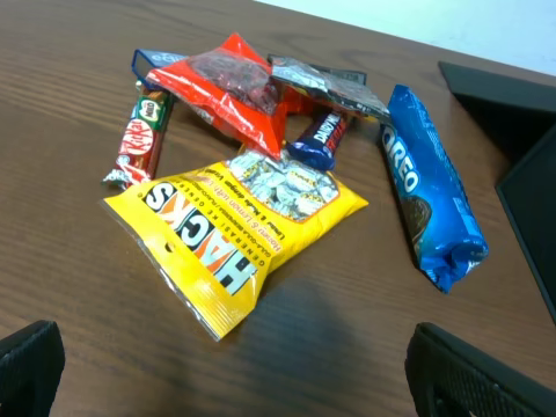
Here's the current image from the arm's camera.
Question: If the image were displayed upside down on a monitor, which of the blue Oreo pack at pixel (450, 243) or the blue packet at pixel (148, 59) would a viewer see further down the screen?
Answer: the blue packet

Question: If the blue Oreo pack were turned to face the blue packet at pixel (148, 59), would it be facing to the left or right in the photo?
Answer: left

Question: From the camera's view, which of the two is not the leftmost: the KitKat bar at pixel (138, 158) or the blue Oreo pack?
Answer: the blue Oreo pack

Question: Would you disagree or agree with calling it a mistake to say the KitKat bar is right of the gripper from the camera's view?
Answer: agree

